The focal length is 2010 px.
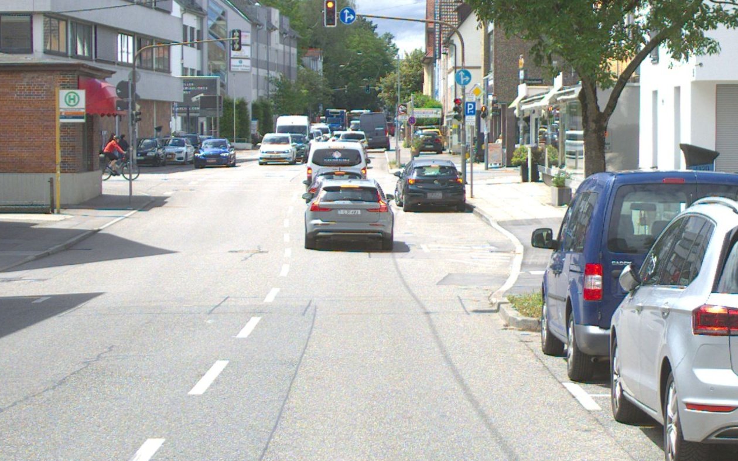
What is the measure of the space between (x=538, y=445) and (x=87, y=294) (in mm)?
17217

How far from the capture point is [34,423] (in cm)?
1384

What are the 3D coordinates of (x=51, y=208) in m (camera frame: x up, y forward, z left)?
(0.62, 56.59, 8.94)

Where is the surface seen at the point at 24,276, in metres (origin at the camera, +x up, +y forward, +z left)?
(-0.78, 34.56, 5.93)

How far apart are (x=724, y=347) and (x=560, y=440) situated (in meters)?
2.59

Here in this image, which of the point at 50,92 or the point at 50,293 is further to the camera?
the point at 50,92

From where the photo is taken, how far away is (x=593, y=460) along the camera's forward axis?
1233cm

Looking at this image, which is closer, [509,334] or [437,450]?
[437,450]

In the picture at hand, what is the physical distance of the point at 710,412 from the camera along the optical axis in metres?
10.9

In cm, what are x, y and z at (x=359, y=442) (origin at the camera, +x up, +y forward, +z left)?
(-138, 1311, 7)

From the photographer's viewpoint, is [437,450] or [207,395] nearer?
[437,450]

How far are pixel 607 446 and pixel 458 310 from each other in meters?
12.6

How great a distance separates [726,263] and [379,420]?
12.9 ft

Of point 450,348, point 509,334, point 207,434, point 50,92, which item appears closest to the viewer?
point 207,434

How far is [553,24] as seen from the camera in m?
23.0

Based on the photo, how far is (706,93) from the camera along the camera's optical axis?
3604cm

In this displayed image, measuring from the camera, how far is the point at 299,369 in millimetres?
18209

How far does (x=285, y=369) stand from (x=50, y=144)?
43032 mm

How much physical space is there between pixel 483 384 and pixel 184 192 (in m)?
51.4

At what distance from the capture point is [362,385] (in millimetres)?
16594

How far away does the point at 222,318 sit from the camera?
24.2m

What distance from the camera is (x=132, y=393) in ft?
51.5

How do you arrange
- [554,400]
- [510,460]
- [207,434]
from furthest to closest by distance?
1. [554,400]
2. [207,434]
3. [510,460]
